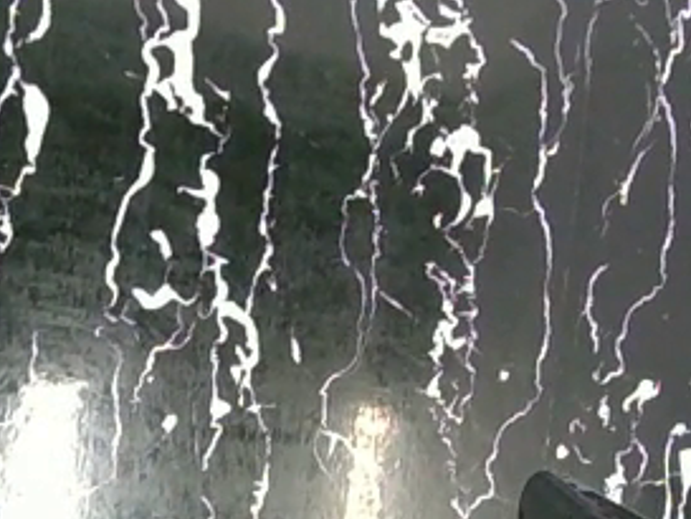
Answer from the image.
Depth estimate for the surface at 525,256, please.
The camera sees the surface at 525,256 at a depth of 450 mm.
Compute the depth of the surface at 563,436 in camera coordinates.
Judging by eye, the surface at 563,436 is 457 mm from the camera.
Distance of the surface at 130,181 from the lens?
The camera sees the surface at 130,181 at a depth of 367 mm.
